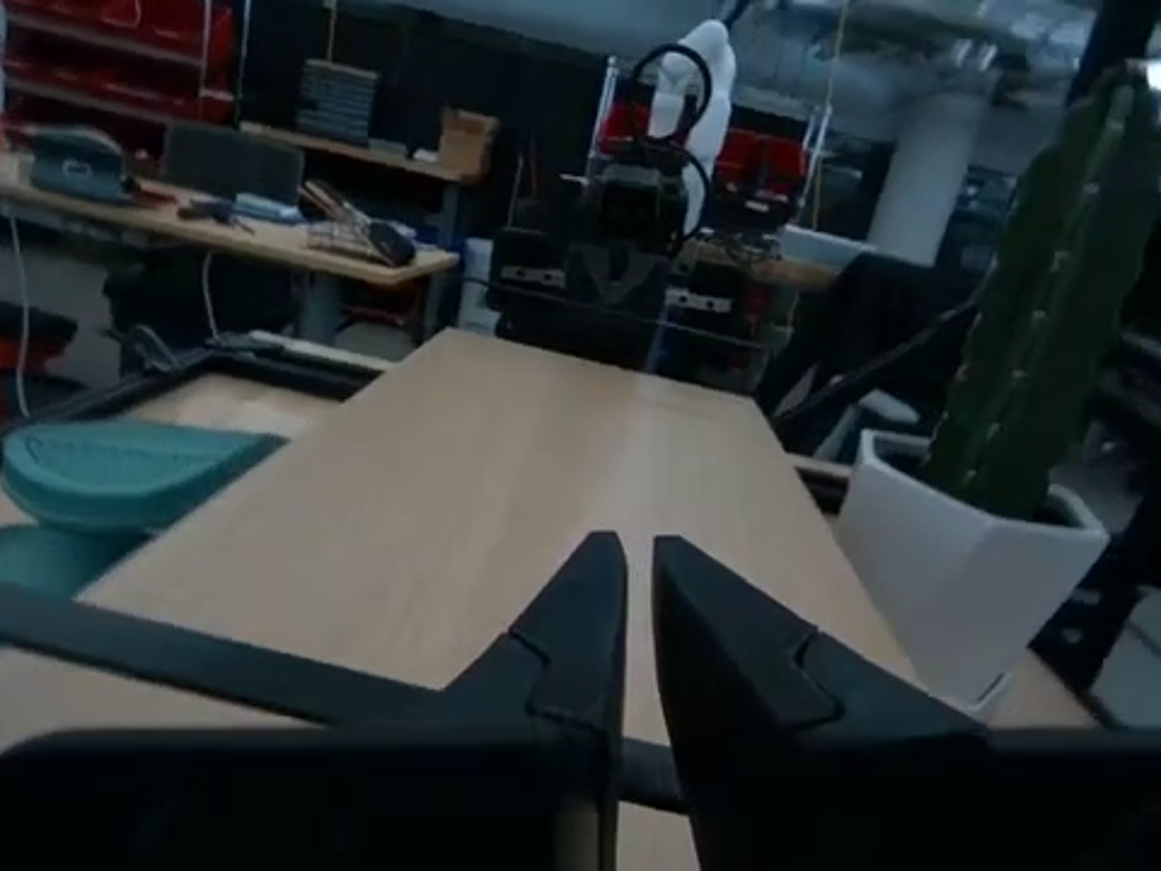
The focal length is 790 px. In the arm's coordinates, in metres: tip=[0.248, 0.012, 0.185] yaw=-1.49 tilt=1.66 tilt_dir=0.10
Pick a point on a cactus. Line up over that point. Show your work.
Cactus: at (1058, 281)
Where the gripper would land: (548, 860)
Error right in the picture ≈ 0.231 m
Error up in the picture ≈ 0.311 m
Picture right, in the arm's axes = (cos(yaw), sin(yaw)) = (cos(-1.49), sin(-1.49)) = (0.081, -0.997)
Picture up, in the arm's axes = (-sin(yaw), cos(yaw)) = (0.997, 0.081)
Move = error right × picture right + error up × picture up = 0.231 × (0.081, -0.997) + 0.311 × (0.997, 0.081) = (0.329, -0.205) m
Target = tip + move = (0.248, 0.012) + (0.329, -0.205) = (0.577, -0.193) m
Length of the move = √(0.329² + (-0.205)²) = 0.388 m
Lined up already (within 0.02 m)? 0.388 ≥ 0.02, so no
